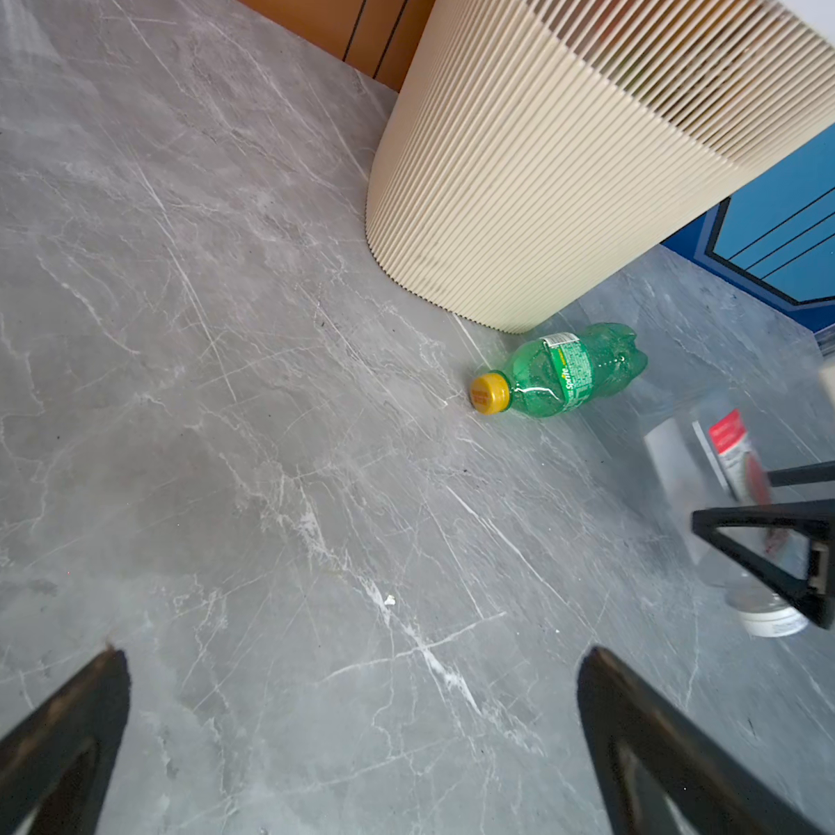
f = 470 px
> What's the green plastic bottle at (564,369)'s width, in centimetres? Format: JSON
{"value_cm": 5.9}
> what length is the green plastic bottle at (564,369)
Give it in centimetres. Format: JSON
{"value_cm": 15.0}
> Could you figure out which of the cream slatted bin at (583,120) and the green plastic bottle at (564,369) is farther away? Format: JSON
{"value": "green plastic bottle"}
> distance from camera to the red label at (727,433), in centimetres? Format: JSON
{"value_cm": 31.6}
